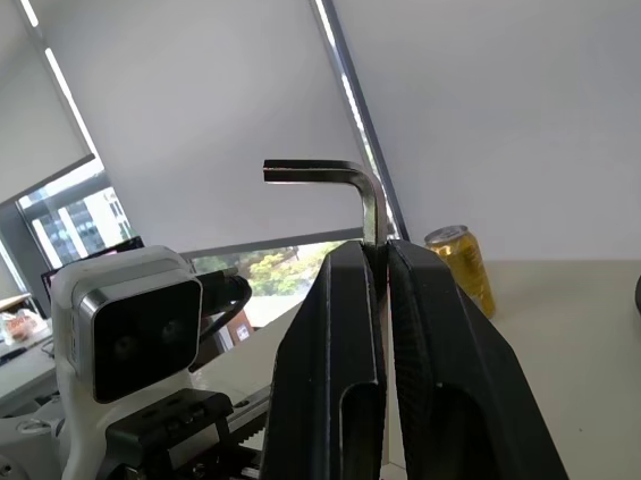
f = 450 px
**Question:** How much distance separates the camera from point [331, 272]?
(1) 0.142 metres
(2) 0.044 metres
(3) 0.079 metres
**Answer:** (3)

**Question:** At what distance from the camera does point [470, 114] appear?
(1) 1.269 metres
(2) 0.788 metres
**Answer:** (2)

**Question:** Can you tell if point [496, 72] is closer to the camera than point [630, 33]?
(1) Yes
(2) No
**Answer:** (2)

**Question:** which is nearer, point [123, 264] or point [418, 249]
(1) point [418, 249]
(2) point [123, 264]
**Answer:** (1)

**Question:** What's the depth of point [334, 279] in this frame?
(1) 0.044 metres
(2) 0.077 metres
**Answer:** (2)

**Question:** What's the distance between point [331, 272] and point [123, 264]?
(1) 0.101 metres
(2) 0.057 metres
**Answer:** (1)

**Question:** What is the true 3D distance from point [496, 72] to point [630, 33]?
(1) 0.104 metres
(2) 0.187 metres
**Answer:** (2)

